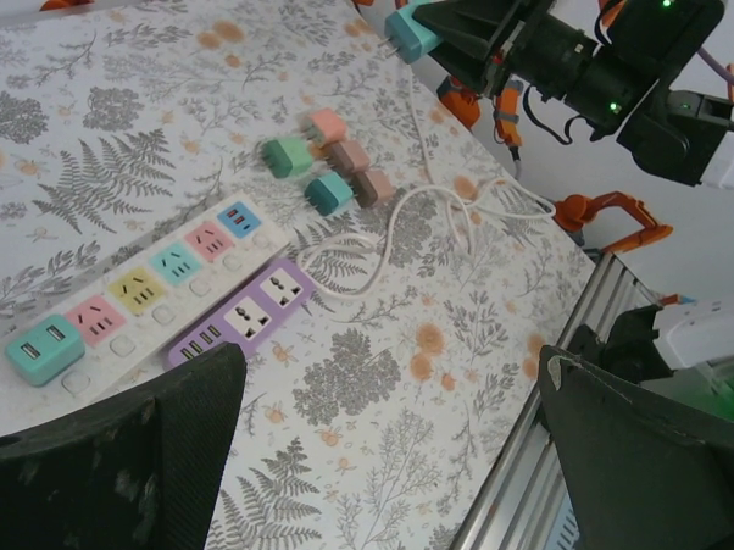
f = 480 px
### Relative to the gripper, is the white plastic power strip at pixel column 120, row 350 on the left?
Yes

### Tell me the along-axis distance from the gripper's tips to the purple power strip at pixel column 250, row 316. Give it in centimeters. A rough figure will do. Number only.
19

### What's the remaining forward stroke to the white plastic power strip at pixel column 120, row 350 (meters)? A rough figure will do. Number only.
0.13

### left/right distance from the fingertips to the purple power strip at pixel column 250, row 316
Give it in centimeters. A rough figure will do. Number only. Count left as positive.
13

